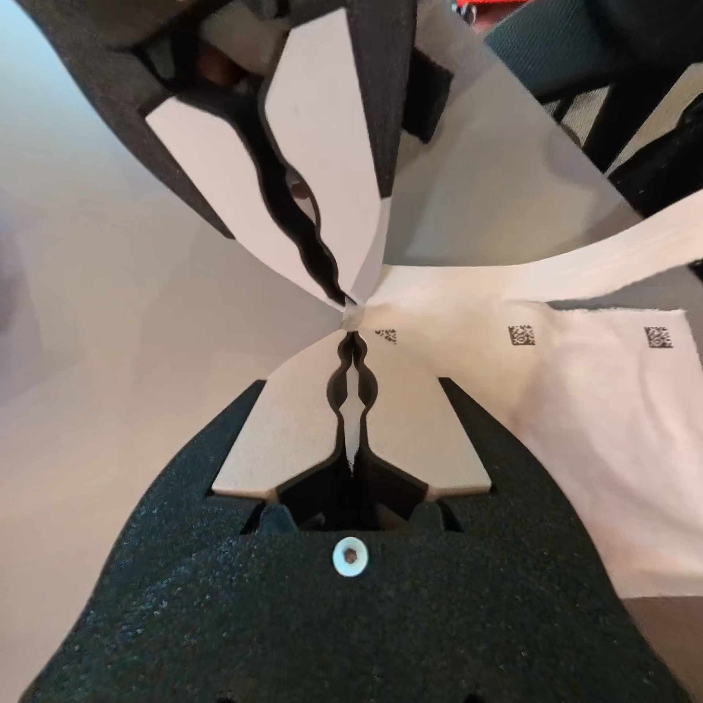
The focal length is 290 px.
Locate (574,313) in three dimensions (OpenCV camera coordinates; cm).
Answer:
(11.0, -1.9, 14.6)

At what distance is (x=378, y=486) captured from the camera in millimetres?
72

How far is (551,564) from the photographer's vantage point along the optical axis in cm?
5.2

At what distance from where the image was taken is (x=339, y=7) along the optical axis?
62 mm

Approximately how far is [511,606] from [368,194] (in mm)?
99

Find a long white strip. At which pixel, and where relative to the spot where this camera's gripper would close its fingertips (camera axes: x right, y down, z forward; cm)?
(532, 266), offset (9.2, -3.5, 0.5)

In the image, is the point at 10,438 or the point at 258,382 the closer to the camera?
the point at 258,382

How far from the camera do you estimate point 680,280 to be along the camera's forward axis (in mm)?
142

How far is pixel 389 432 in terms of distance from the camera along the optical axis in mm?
77

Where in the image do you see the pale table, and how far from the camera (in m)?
(114, 304), 0.196 m

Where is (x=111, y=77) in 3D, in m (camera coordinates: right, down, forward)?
(-0.064, -0.073, 0.078)

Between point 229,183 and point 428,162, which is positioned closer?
point 229,183

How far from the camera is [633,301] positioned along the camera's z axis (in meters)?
0.144

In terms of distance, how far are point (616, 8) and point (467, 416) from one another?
31.2 centimetres

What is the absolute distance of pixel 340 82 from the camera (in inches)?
2.78

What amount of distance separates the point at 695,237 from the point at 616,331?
0.046 m

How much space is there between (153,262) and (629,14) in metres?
0.357

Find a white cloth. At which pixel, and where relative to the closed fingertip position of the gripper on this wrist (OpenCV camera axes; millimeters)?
(494, 380), offset (72, 23, 2)

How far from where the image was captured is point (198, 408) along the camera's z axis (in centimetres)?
17.4
